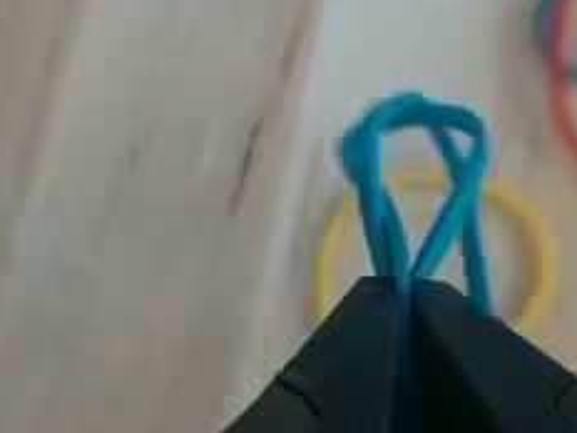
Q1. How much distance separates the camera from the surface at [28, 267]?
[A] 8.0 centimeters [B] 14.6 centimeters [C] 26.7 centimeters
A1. [B] 14.6 centimeters

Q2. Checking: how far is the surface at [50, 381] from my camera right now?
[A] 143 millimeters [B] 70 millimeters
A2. [A] 143 millimeters

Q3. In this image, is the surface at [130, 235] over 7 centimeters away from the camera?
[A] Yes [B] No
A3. [A] Yes

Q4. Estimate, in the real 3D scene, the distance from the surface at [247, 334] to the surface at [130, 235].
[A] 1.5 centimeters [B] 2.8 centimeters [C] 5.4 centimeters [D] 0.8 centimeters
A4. [B] 2.8 centimeters

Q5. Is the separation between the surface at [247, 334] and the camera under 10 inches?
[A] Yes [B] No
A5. [A] Yes

